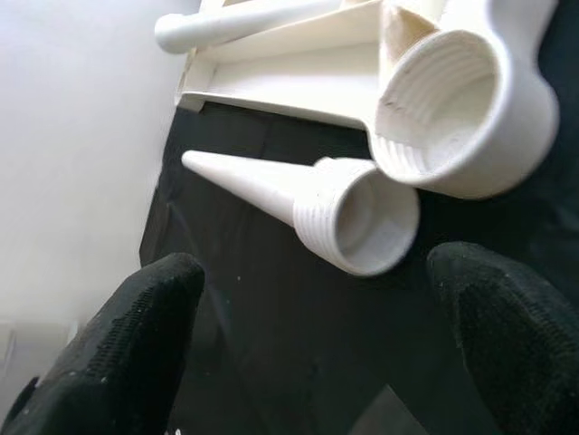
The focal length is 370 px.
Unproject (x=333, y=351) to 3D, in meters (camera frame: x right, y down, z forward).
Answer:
(0.026, 0.086, 0.237)

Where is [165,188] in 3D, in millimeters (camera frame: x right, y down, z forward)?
(-241, -54, 693)

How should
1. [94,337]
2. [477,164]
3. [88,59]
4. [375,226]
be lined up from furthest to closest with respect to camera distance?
[88,59]
[375,226]
[477,164]
[94,337]

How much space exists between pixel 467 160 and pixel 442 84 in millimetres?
51

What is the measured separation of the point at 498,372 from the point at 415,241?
0.123m

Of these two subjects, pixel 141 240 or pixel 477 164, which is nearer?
pixel 477 164

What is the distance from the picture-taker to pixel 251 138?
15.70 inches

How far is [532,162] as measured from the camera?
14.2 centimetres

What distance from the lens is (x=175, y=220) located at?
59.9cm

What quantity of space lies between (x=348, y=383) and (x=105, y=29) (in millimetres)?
673

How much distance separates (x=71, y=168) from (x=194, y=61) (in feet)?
1.036

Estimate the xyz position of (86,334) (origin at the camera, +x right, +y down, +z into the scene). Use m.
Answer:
(-0.036, 0.020, 0.063)

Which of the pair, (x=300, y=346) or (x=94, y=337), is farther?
(x=300, y=346)

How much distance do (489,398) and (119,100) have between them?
2.389ft

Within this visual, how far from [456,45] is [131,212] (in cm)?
71.1

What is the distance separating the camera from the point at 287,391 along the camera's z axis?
0.271m

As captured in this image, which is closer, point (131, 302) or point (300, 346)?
point (131, 302)

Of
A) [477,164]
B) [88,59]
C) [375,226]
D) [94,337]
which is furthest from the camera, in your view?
[88,59]

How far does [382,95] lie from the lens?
0.533 ft

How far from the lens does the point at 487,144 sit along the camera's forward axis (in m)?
0.122

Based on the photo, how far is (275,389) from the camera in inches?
11.16

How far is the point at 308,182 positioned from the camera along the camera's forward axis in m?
0.205

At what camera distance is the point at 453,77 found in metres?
0.156
